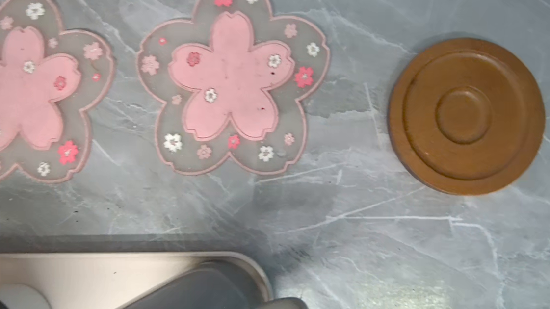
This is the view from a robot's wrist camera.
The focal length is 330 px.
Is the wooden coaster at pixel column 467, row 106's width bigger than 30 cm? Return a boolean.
False

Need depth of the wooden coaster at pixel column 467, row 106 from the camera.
The depth is 24.4 cm.

